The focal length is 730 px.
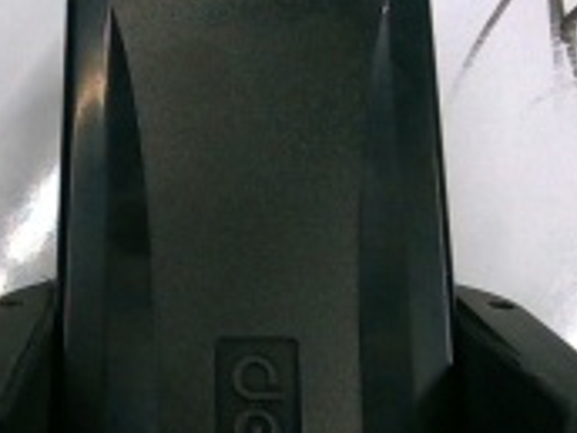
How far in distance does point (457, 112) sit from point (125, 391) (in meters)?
0.083

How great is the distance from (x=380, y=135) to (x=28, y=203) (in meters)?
0.066

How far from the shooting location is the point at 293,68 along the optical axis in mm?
91

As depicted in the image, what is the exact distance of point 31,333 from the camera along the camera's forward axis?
7.6 centimetres

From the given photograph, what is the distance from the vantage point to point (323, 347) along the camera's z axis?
8.1 centimetres

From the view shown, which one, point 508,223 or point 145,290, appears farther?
point 508,223

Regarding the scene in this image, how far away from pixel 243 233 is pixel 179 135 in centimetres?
1.4

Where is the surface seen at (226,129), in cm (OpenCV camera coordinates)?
(-0.8, -1.0, 8.7)

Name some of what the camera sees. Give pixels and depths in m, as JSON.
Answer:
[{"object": "black whiteboard eraser", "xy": [253, 307], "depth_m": 0.081}]

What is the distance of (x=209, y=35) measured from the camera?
0.090 m

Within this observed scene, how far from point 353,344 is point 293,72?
0.033 meters

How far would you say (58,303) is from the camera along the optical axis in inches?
3.15

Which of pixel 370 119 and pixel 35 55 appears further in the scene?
pixel 35 55

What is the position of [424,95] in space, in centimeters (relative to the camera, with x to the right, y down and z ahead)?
(1.6, -1.4, 9.2)

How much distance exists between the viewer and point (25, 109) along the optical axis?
12.9 centimetres

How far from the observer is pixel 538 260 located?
12.8 cm

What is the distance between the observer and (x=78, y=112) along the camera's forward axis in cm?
8.6
